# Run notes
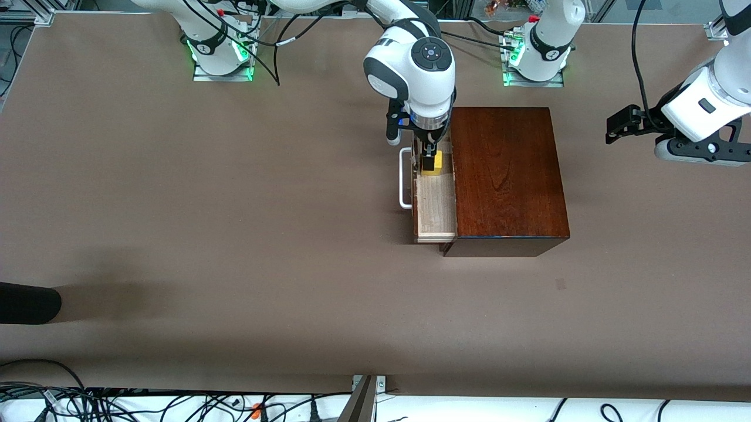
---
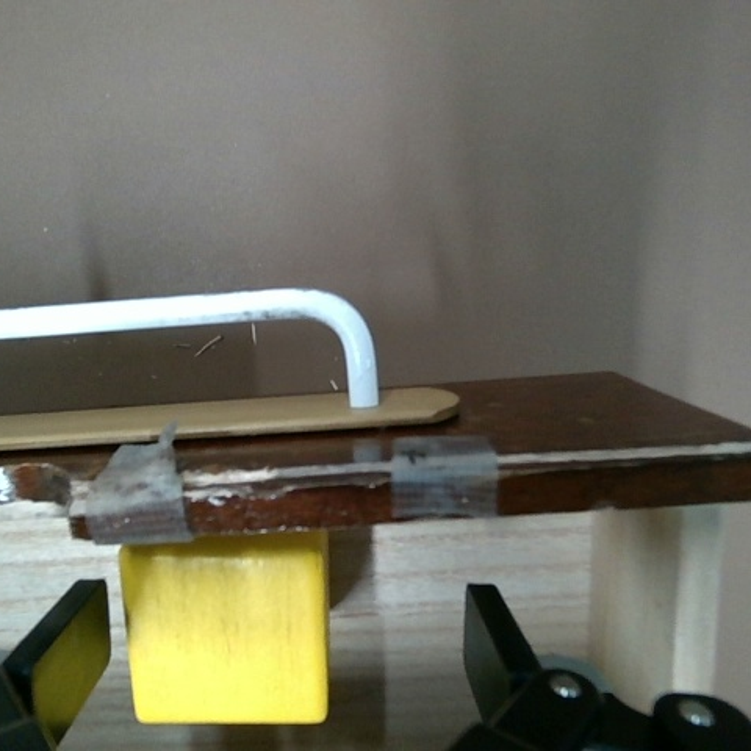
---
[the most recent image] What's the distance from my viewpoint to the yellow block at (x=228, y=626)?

14.7 cm

